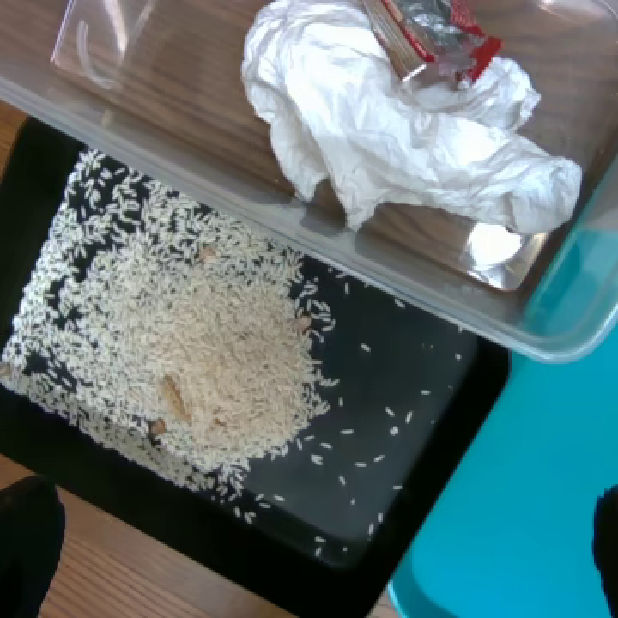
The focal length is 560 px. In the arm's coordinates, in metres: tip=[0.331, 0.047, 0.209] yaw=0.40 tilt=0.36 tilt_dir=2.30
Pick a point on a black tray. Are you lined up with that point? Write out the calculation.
Black tray: at (327, 586)
Spot straight below the gripper: (378, 326)
Error right in the picture ≈ -0.027 m
Error up in the picture ≈ -0.151 m
Picture right, in the arm's axes = (cos(yaw), sin(yaw)) = (cos(0.40), sin(0.40)) = (0.921, 0.389)
Picture up, in the arm's axes = (-sin(yaw), cos(yaw)) = (-0.389, 0.921)
Move = error right × picture right + error up × picture up = -0.027 × (0.921, 0.389) + (-0.151) × (-0.389, 0.921) = (0.034, -0.150) m
Goal = tip + move = (0.331, 0.047) + (0.034, -0.150) = (0.365, -0.103) m
Distance to move = √(0.034² + (-0.150)²) = 0.154 m
Lined up (within 0.02 m)? 0.154 ≥ 0.02, so no
